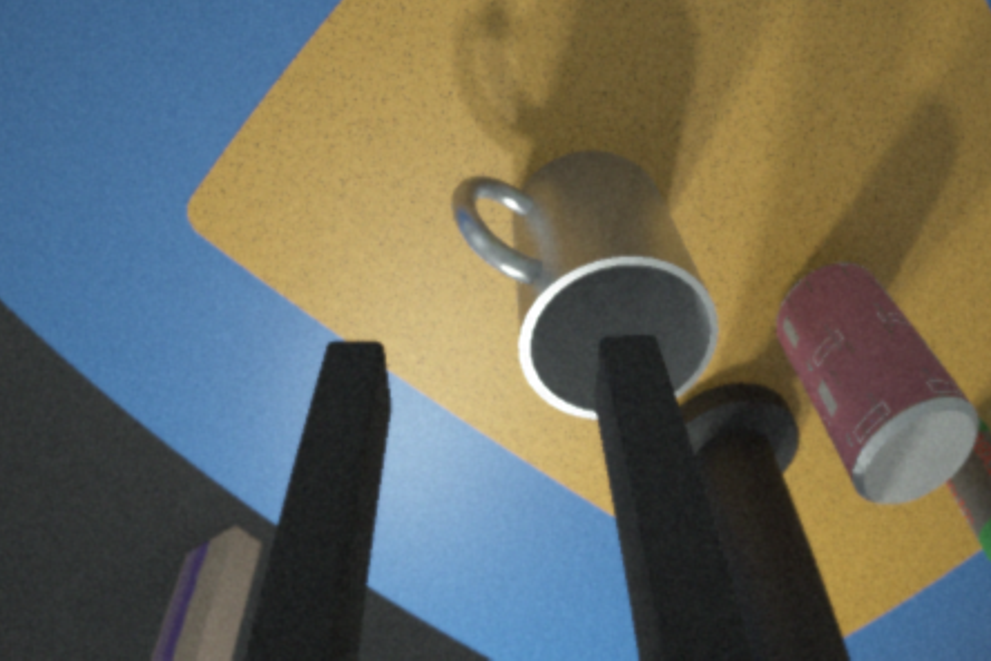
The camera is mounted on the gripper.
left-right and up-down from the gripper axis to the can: Right 17.0 cm, down 8.7 cm
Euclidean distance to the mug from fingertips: 11.7 cm
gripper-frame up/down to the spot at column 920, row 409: Down 8.3 cm
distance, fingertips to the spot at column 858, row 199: 27.4 cm
